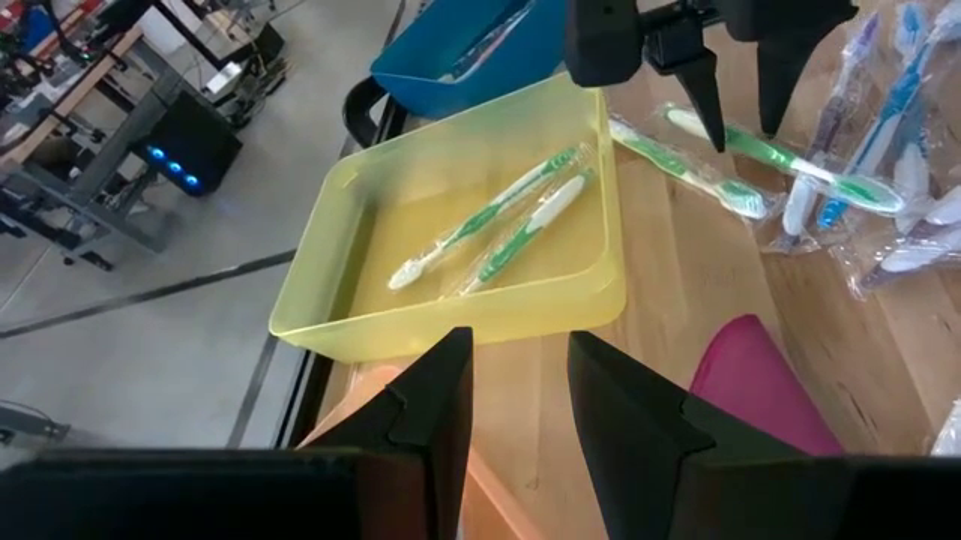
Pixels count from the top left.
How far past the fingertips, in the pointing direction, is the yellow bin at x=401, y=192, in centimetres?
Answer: 37.3
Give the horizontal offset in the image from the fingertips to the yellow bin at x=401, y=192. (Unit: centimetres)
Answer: 9.1 to the left
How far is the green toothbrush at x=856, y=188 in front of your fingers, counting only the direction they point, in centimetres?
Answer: 15.0
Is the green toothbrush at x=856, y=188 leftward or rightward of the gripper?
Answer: right
